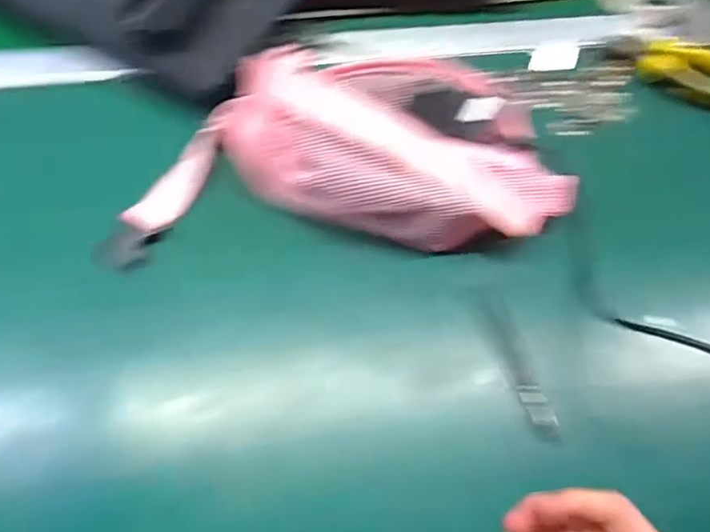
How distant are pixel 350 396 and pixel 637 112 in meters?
0.364

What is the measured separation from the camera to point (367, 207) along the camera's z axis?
17.92 inches

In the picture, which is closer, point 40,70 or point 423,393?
point 423,393

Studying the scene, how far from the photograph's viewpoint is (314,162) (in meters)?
0.452

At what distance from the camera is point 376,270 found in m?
0.472

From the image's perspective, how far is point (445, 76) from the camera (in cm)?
51.2

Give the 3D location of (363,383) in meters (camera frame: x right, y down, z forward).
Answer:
(0.007, 0.095, 0.472)

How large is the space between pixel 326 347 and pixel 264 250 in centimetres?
9.7

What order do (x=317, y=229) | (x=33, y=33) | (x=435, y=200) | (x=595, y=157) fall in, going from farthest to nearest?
1. (x=33, y=33)
2. (x=595, y=157)
3. (x=317, y=229)
4. (x=435, y=200)

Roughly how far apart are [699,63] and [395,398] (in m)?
0.424

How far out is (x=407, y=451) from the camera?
45.5 centimetres

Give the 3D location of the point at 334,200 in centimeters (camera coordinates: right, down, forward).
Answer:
(-1.7, -5.2, 46.4)

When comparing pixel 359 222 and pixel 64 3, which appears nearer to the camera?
pixel 359 222

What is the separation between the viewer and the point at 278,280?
19.34 inches

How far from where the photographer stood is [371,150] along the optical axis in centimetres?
43.0

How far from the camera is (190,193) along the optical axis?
0.481 meters

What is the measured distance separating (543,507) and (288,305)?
0.856 feet

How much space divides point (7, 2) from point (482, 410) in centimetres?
72.8

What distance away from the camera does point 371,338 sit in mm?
472

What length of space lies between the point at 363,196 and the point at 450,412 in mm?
178

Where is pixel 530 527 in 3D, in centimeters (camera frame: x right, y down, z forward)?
(8.9, 13.3, 29.7)

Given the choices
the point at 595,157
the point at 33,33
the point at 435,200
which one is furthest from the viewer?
the point at 33,33
